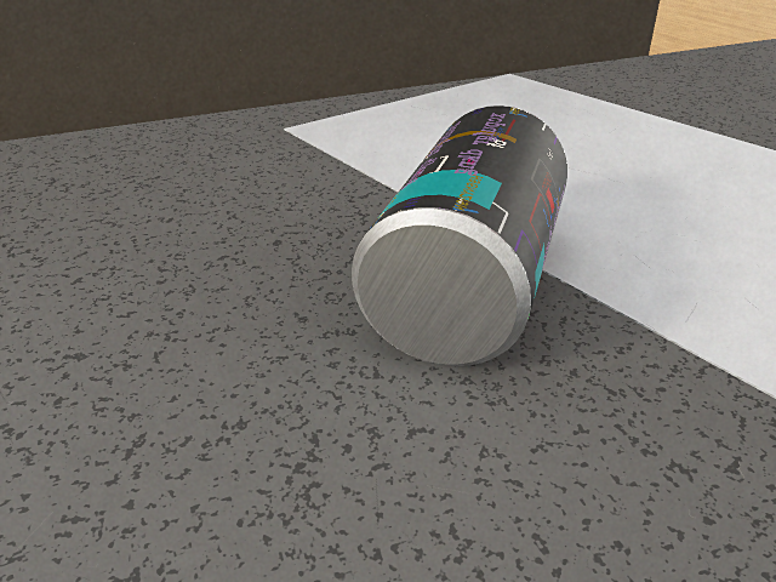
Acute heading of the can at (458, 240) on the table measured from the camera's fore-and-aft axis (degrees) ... 20
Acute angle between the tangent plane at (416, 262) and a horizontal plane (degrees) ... 90
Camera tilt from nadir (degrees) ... 56
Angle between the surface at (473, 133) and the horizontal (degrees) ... 11
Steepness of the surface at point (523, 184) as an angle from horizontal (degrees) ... 39
